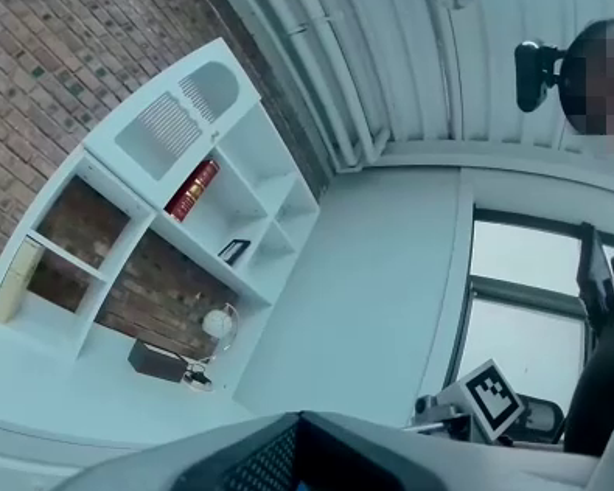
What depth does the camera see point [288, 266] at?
1.249 m

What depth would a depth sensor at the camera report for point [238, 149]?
1.206 m

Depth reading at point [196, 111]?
0.735 m

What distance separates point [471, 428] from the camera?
0.141 m

